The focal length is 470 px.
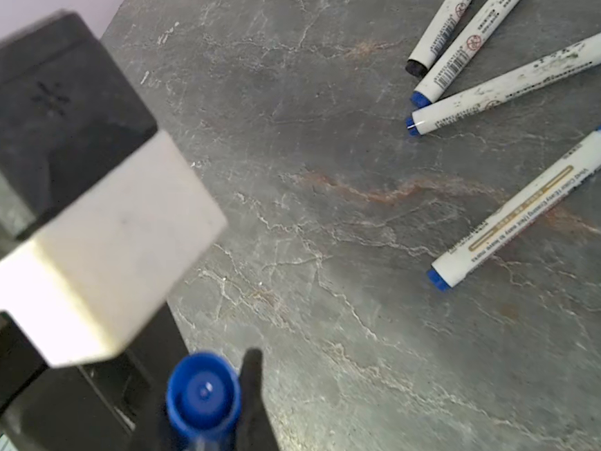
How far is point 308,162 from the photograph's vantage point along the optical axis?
0.35m

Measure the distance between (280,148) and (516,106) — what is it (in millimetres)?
156

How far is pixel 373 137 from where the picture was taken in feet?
1.08

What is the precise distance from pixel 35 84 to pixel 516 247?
0.26 meters

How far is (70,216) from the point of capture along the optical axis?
2.44 inches

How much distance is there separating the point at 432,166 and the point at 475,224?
4.1 cm

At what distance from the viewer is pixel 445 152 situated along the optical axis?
30.2 centimetres

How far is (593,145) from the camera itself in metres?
0.25

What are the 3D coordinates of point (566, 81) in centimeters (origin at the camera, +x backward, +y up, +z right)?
(-28.1, 7.5, 13.9)

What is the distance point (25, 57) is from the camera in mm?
60

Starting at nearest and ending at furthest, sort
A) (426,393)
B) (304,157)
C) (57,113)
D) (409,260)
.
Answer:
(57,113), (426,393), (409,260), (304,157)

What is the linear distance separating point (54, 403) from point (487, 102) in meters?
0.26

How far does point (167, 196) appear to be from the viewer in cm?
7.3

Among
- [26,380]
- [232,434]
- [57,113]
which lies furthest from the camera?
[26,380]

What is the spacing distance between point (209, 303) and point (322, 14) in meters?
0.24

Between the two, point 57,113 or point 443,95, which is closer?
point 57,113

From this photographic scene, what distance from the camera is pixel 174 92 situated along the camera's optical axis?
46.1cm

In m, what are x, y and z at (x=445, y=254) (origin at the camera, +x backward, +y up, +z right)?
(-0.274, -0.012, 0.073)

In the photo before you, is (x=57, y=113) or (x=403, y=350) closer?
(x=57, y=113)

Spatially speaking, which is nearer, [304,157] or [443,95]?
[443,95]

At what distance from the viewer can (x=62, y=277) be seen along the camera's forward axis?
61 millimetres

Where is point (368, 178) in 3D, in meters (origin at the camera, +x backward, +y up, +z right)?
(-0.322, 0.031, 0.042)

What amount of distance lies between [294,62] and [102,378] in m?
0.31
